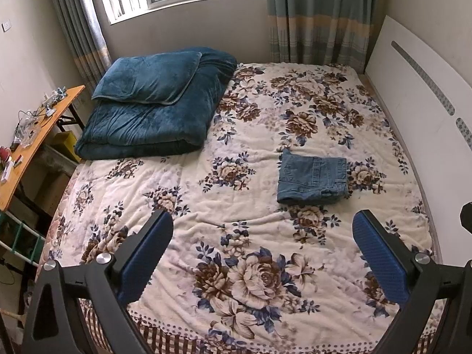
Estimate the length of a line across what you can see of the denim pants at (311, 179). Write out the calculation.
True span ≈ 26.8 cm
Edges: (279, 176), (347, 183)
Span in pixels = sqrt((347 - 279)^2 + (183 - 176)^2) = 68 px
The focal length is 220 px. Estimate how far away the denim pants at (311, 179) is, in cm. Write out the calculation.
Depth = focal length * true span / span in pixels = 220 * 26.8 / 68 = 86.7 cm
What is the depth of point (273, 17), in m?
1.393
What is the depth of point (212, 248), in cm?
70.7
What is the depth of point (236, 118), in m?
1.154
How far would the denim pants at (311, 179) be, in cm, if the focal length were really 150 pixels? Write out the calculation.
Depth = focal length * true span / span in pixels = 150 * 26.8 / 68 = 59.1 cm
